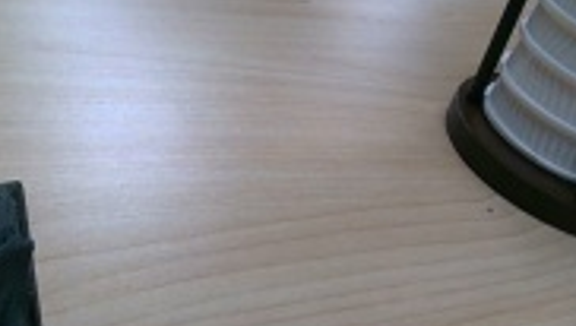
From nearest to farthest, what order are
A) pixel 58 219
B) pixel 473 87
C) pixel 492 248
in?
1. pixel 58 219
2. pixel 492 248
3. pixel 473 87

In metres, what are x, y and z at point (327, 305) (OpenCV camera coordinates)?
(0.011, 0.039, 0.184)

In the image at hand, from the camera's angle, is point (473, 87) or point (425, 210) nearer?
point (425, 210)

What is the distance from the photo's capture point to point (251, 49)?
0.296m

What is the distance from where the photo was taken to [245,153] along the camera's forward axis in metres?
0.232

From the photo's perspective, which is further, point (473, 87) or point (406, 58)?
point (406, 58)

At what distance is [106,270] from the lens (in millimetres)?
173

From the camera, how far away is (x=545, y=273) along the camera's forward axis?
0.224m

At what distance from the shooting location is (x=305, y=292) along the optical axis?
186 mm

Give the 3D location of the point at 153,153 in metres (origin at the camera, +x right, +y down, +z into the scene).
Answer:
(-0.042, -0.003, 0.218)

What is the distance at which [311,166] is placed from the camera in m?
0.236

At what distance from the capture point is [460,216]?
236 millimetres

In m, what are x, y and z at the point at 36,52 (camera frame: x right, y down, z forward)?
(-0.089, -0.039, 0.247)

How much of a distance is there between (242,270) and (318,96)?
0.110 m

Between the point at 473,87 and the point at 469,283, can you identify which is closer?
the point at 469,283

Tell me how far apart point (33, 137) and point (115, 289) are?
64 mm

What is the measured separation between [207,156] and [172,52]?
0.069m

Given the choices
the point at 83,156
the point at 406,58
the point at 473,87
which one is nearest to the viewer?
the point at 83,156

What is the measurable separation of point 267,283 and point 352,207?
0.050m

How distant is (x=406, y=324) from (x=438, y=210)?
0.060 m

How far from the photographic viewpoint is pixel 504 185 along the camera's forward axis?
0.253 m

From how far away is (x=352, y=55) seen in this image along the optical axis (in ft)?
1.048

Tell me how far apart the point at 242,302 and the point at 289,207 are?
1.79 inches
